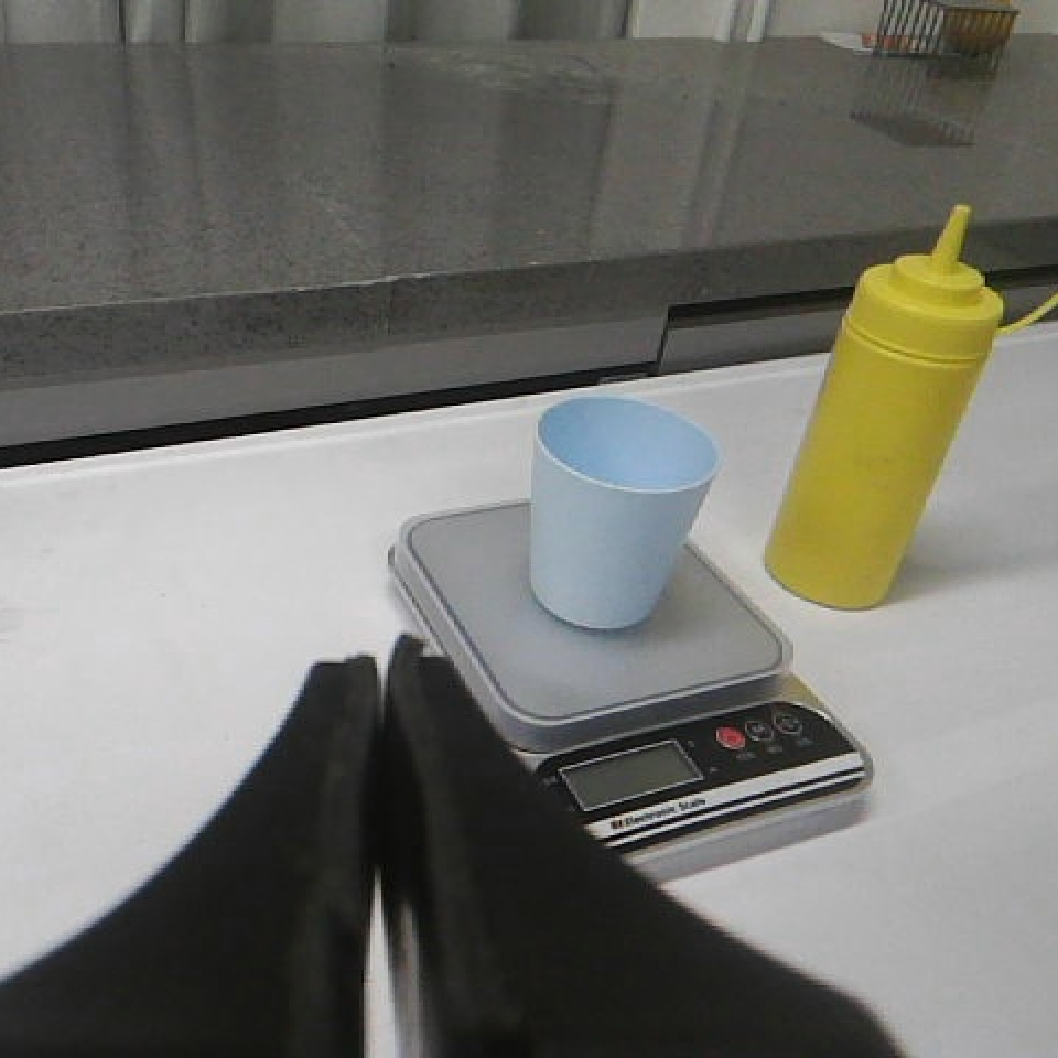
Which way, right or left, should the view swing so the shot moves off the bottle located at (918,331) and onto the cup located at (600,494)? Left
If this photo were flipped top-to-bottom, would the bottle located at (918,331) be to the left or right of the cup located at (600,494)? Right
